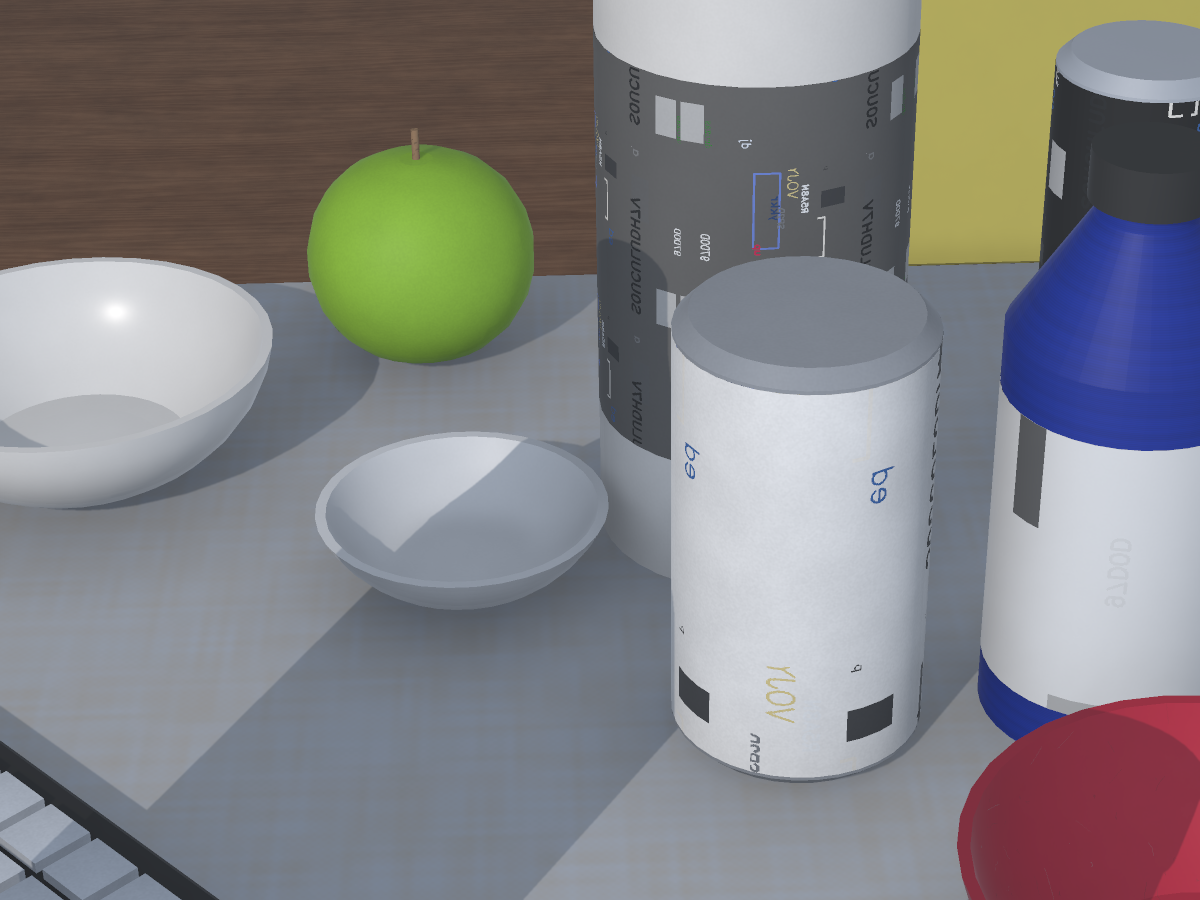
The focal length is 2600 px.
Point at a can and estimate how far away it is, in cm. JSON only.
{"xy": [801, 514], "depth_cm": 62.1}
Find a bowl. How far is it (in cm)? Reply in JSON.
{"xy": [462, 517], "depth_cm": 77.2}
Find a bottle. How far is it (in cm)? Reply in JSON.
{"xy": [1101, 450], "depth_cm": 62.4}
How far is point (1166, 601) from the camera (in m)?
0.645
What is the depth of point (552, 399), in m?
0.840
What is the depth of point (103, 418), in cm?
82.5
